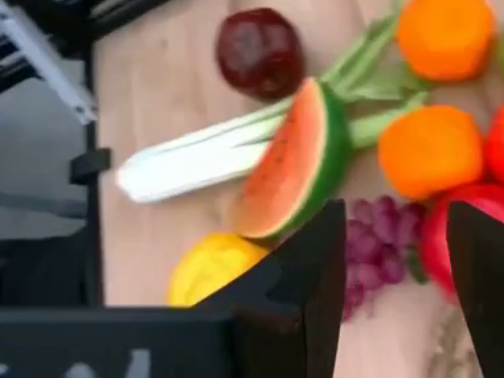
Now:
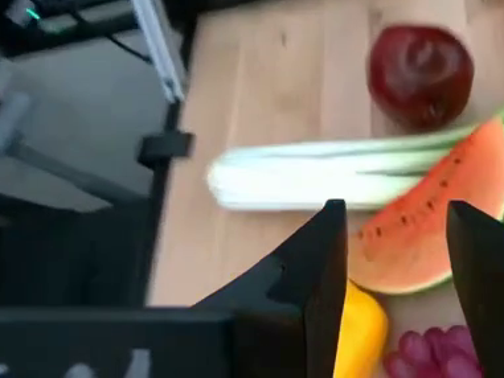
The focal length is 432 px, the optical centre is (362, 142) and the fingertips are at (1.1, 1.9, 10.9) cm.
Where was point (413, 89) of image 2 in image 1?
[250, 70]
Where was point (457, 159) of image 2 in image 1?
[291, 119]
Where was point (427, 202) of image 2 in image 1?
[277, 159]
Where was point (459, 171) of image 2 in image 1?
[294, 128]
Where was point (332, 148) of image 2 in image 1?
[207, 133]
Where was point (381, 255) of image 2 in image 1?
[253, 209]
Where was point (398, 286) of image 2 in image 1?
[265, 229]
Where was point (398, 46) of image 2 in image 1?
[232, 36]
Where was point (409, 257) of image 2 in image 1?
[270, 205]
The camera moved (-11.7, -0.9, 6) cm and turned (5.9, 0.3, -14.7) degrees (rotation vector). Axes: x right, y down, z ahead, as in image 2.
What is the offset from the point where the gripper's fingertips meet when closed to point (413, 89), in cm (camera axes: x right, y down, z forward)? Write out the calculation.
Same point in image 1: (250, 70)
Lens distortion: small
Corrected for the turn = (250, 70) rotated by (-5.9, -0.3, 14.7) degrees = (265, 89)
Disparity in x = 265 − 413 = -148 px
Pixels from centre = 265 − 362 = -97 px
Depth = (focal length × move right − pixels from centre × move ahead) ÷ disparity = (432 × (-11.7) − (-97) × 6) ÷ (-148) = (-5054.4 − (-582)) ÷ (-148) = -4472.4 ÷ (-148) = 30.2 cm
Right of the camera = (x − centre x) × depth ÷ focal length = (413 − 362) × 30.2 ÷ 432 = 3.6 cm
Down from the camera = (y − centre y) × depth ÷ focal length = (89 − 142) × 30.2 ÷ 432 = -3.7 cm
Offset = (right, down, depth) − fingertips = (3.6, -3.7, 30.2) − (1.1, 1.9, 10.9) = (2.5, -5.6, 19.3) cm
Would closing now pinch that exact spot? no
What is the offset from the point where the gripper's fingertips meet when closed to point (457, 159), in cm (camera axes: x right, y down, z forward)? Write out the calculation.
Same point in image 1: (291, 119)
Lens distortion: small
Corrected for the turn = (291, 119) rotated by (-5.9, -0.3, 14.7) degrees = (291, 145)
Disparity in x = 291 − 457 = -166 px
Pixels from centre = 291 − 362 = -71 px
Depth = (focal length × move right − pixels from centre × move ahead) ÷ disparity = (432 × (-11.7) − (-71) × 6) ÷ (-166) = (-5054.4 − (-426)) ÷ (-166) = -4628.4 ÷ (-166) = 27.9 cm
Right of the camera = (x − centre x) × depth ÷ focal length = (457 − 362) × 27.9 ÷ 432 = 6.1 cm
Down from the camera = (y − centre y) × depth ÷ focal length = (159 − 142) × 27.9 ÷ 432 = 1.1 cm
Offset = (right, down, depth) − fingertips = (6.1, 1.1, 27.9) − (1.1, 1.9, 10.9) = (5.0, -0.8, 17.0) cm
Would closing now pinch that exact spot? no
